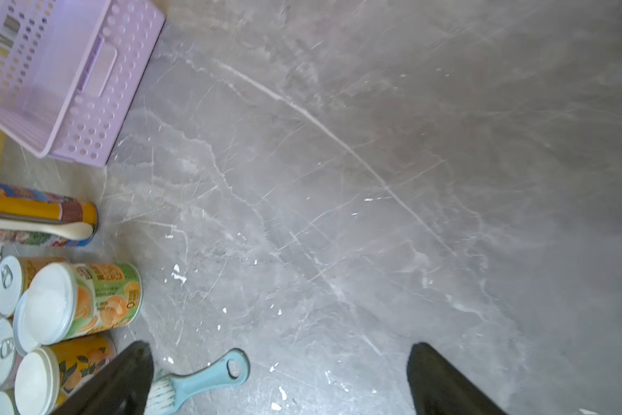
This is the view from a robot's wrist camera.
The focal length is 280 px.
(1) How far is the can at (83,299) from my fingertips? No need to be exact.
Solution: 280 millimetres
